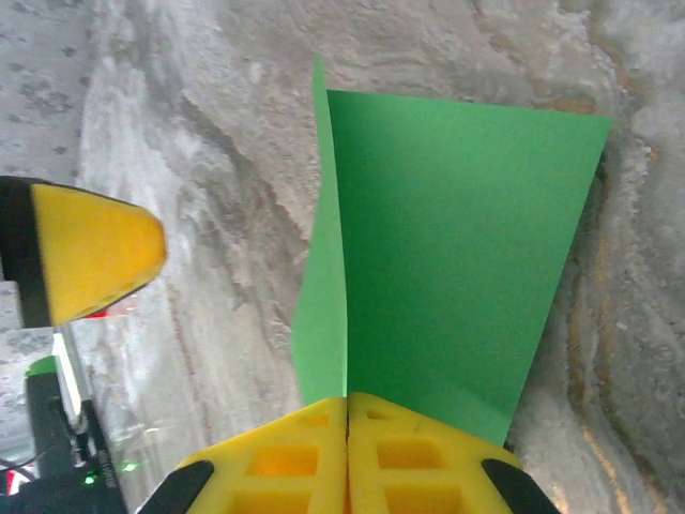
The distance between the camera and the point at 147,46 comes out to 12.3 inches.
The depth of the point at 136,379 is 13.1 inches.
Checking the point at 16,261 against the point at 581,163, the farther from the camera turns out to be the point at 16,261.
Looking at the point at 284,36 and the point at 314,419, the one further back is the point at 284,36.
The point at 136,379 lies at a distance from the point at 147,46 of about 10.2 inches.
